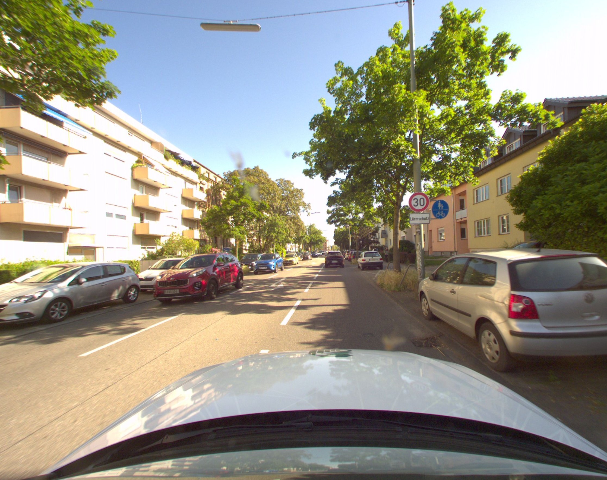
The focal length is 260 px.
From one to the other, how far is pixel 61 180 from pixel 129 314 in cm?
1698

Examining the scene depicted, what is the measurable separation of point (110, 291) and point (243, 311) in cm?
510

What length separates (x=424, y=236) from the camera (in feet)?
132

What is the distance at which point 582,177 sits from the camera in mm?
5305

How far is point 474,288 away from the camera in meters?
3.45

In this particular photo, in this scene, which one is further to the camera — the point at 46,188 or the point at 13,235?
the point at 46,188

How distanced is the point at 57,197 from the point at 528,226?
90.9 feet

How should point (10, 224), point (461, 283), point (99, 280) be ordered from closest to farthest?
point (461, 283) < point (99, 280) < point (10, 224)

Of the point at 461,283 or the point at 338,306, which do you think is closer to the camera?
the point at 461,283

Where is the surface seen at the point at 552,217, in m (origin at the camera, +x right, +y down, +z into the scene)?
(6.05, -0.55, 5.88)

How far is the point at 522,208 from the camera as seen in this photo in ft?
25.4

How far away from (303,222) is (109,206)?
27.7 metres

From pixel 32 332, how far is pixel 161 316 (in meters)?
2.41

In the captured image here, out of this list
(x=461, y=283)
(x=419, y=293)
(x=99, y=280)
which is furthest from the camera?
(x=99, y=280)

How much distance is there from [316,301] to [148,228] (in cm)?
2488

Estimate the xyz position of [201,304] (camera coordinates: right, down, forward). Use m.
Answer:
(-3.01, 1.94, 8.19)

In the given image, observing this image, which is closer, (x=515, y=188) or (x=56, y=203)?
(x=515, y=188)

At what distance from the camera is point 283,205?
1623 inches

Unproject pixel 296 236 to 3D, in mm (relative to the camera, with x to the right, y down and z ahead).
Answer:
(-1152, -741, 53469)

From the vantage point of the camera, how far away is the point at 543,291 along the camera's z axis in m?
2.70

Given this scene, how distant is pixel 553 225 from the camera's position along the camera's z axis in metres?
6.77

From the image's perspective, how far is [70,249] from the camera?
21.2 meters

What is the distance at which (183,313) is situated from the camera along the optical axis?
7.03 m
